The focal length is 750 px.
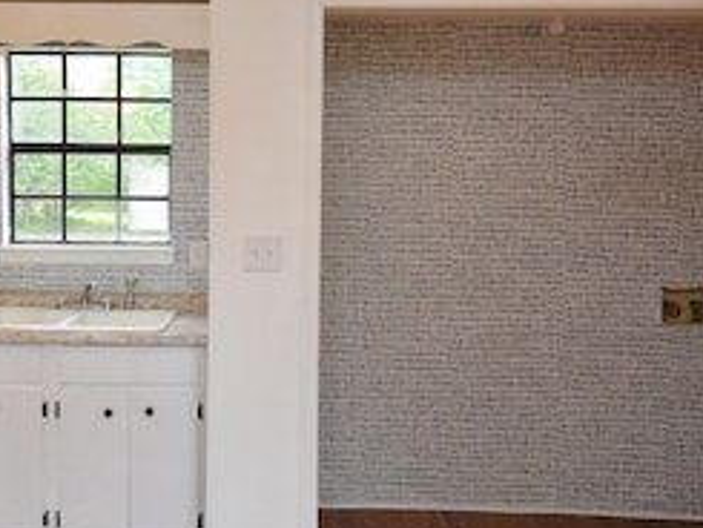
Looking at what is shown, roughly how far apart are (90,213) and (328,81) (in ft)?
4.25

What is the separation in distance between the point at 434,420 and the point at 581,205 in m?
1.19

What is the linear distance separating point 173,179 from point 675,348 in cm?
242

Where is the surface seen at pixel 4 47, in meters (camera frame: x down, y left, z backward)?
(-1.01, 1.63, -3.26)

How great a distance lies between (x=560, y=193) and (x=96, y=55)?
2.27 meters

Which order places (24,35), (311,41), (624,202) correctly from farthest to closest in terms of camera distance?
(624,202), (24,35), (311,41)

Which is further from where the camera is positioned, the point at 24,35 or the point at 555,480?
the point at 555,480

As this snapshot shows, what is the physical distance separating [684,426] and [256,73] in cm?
257

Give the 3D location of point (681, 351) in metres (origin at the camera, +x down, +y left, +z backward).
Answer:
(0.39, -1.45, -3.67)

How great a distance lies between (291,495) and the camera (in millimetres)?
2653

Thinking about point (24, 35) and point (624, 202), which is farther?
point (624, 202)

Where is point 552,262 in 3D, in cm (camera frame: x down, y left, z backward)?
(-1, -88, -359)

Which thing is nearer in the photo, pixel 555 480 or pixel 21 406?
pixel 21 406

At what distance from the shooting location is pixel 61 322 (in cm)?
314

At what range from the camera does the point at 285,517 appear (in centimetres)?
266

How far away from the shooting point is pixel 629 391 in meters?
3.67

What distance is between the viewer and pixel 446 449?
3634 millimetres

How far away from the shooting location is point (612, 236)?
142 inches

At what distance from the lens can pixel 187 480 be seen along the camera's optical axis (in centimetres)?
290

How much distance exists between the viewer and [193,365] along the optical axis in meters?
2.88

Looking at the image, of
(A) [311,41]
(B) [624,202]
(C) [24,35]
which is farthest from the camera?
(B) [624,202]

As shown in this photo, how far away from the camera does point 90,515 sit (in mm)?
2873

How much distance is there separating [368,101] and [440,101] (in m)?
0.32
